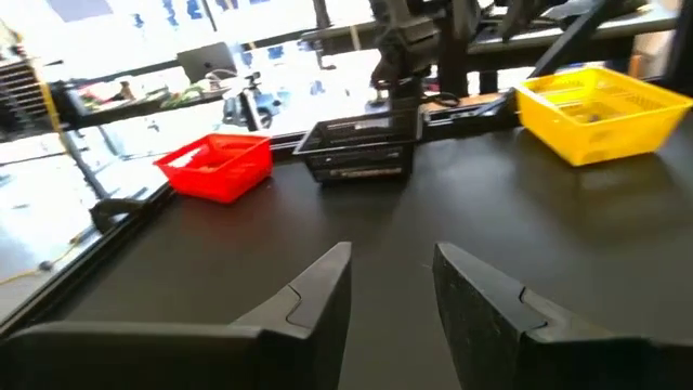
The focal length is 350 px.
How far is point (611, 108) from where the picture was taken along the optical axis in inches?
16.92

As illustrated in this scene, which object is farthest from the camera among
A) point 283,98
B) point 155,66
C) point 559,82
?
point 155,66

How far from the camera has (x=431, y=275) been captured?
286 mm

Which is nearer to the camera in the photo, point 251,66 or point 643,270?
point 643,270

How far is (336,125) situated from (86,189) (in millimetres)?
2830

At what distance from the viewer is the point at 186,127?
3.261 m

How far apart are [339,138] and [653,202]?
0.372m

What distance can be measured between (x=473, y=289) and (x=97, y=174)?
3.388 metres

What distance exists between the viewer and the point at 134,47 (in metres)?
3.021

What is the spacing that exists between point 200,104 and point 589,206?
186.6 centimetres

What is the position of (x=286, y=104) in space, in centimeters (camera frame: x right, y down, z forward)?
(-45.3, -67.1, 250.7)

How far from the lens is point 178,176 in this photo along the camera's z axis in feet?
1.619

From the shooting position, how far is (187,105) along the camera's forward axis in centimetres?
180.9

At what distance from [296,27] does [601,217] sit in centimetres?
318.5

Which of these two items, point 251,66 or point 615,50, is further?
point 251,66

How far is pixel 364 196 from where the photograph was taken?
41.8 centimetres

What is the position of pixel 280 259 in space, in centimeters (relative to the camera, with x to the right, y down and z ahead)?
(-6.8, 6.0, 34.5)

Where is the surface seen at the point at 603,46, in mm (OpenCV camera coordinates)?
(469, -281, 640)

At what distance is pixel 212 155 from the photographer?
0.586m

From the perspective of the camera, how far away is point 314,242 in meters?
0.359

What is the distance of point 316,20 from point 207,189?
661mm

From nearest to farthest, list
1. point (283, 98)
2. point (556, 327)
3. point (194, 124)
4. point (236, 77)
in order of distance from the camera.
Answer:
point (556, 327) < point (236, 77) < point (283, 98) < point (194, 124)

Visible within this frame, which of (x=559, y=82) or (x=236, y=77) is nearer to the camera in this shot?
(x=559, y=82)
